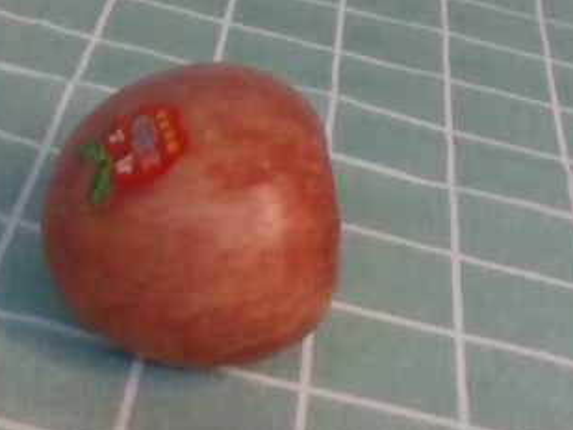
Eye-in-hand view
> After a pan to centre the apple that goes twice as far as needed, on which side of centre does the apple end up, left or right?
Right
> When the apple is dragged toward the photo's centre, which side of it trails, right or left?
Left
